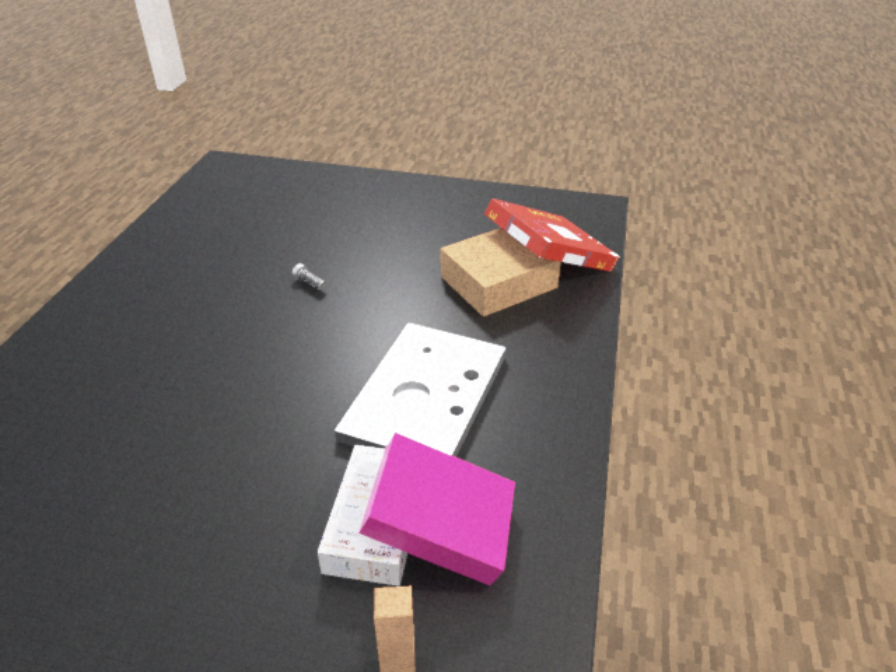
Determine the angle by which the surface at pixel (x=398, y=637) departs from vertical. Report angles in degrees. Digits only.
0
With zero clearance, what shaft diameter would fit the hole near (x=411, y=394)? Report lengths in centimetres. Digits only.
4
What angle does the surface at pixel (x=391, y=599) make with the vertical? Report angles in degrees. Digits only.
90
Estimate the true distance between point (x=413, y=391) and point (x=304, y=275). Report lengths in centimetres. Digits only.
23
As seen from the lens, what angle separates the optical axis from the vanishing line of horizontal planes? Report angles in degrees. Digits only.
40
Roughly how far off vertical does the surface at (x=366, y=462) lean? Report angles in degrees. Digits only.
90
